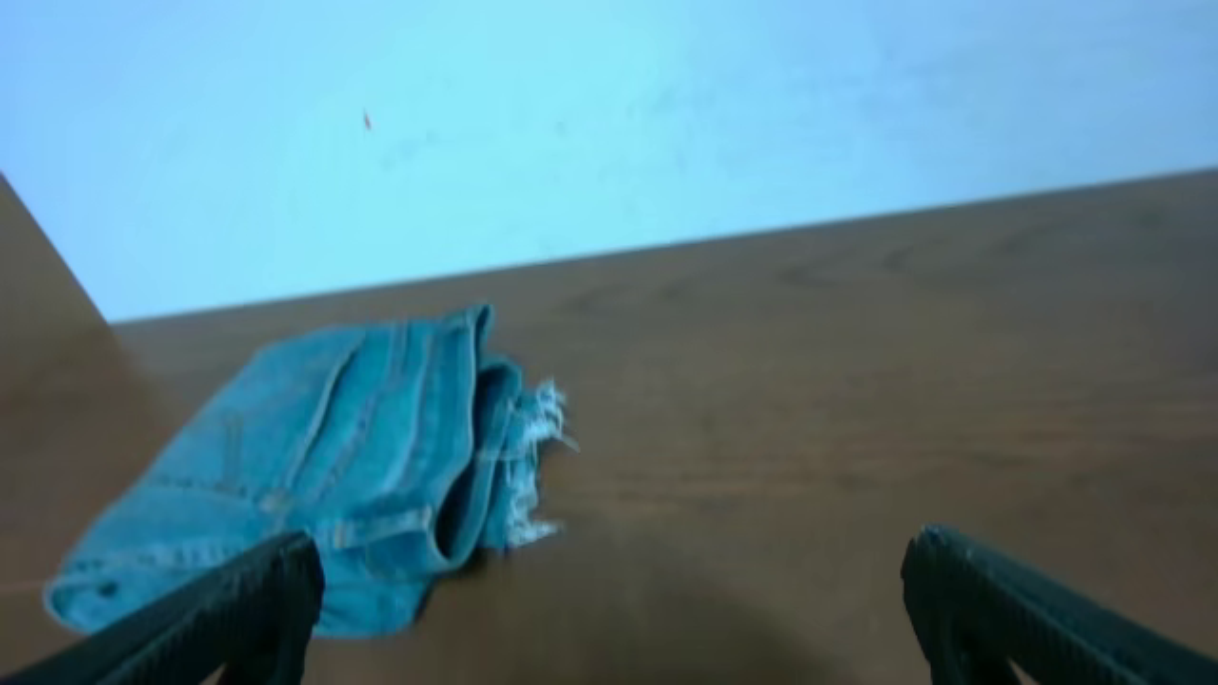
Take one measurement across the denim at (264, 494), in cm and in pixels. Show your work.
Physical size ≈ 24.9 cm
Opposite edges: (98, 520), (536, 454)
Size in pixels = √((536 - 98)² + (520 - 454)²) = 443 px
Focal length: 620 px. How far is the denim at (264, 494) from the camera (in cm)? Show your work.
Distance = focal length × physical size / size in pixels = 620 × 24.9 / 443 = 34.8 cm
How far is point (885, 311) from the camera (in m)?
0.498
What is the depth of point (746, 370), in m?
0.459
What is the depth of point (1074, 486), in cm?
33.9
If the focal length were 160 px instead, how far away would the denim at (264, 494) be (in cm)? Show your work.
Distance = focal length × physical size / size in pixels = 160 × 24.9 / 443 = 9.0 cm
